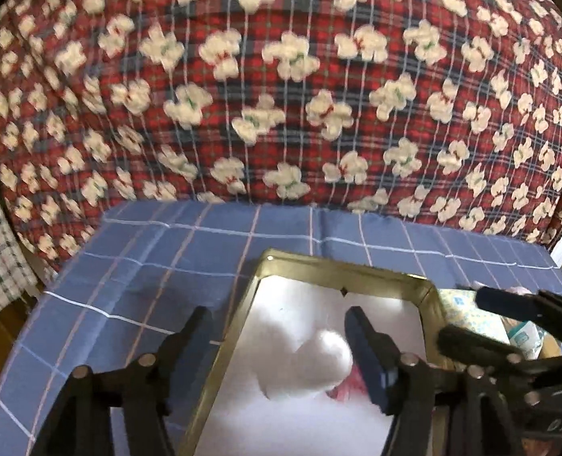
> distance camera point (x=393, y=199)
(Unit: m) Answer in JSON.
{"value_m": 0.420}
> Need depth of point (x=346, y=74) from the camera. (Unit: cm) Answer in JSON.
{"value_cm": 28.6}
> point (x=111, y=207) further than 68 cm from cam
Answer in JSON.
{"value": false}
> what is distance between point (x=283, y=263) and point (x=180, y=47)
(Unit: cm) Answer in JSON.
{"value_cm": 33.6}
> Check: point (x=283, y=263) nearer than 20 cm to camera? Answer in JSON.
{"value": false}
